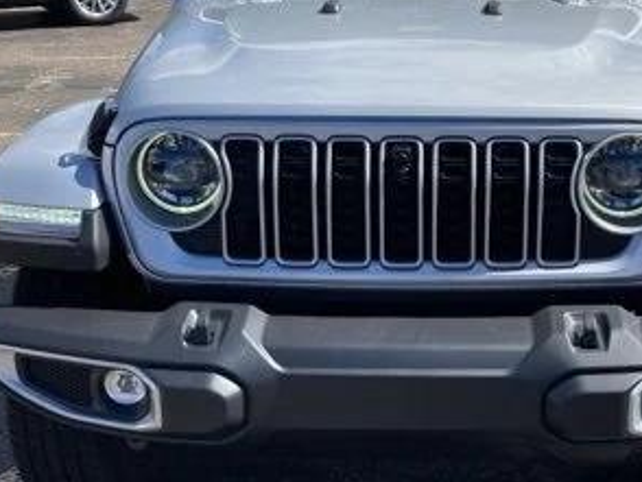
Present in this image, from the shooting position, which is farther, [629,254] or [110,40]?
[110,40]

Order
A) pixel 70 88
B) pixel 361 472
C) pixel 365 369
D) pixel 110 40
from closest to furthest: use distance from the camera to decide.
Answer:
pixel 365 369, pixel 361 472, pixel 70 88, pixel 110 40

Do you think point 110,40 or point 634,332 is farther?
point 110,40

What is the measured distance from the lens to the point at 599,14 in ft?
12.7

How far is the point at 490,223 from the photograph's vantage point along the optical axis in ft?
9.90

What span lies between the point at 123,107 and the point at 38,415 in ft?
2.54

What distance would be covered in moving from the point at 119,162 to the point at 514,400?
1091mm

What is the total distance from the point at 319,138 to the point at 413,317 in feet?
1.53

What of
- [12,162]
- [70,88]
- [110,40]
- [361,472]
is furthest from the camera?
[110,40]

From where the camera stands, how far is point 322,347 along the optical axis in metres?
2.79

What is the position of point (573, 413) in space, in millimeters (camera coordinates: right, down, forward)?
(528, 362, 2734)

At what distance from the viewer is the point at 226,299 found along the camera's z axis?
314 centimetres

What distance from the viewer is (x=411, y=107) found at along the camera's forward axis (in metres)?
2.97

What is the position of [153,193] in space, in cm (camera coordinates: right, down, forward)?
(-39, -11, 313)

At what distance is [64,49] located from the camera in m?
13.3

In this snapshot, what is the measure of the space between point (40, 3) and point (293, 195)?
12.6 m

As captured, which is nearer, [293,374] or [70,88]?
[293,374]

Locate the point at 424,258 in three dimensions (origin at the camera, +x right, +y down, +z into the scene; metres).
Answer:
(0.24, 0.04, 3.06)

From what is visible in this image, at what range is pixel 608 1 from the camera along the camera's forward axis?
4.08 meters

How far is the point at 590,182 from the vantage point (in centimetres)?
300

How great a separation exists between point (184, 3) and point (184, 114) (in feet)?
4.36

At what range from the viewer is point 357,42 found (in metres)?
3.40

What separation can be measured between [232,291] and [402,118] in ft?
1.89
